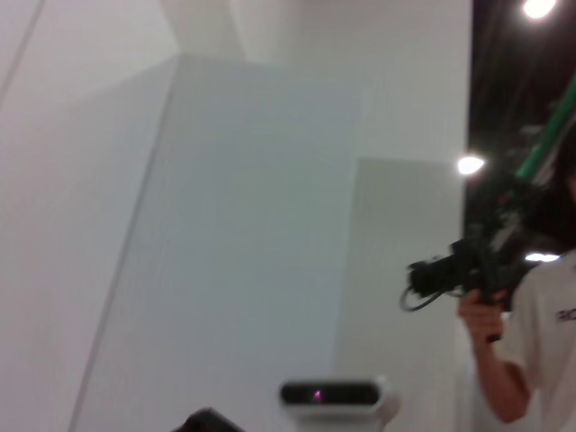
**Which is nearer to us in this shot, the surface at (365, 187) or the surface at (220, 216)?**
It looks like the surface at (220, 216) is nearer.

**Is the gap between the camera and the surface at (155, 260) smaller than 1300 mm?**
Yes

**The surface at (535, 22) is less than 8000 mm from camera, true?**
Yes

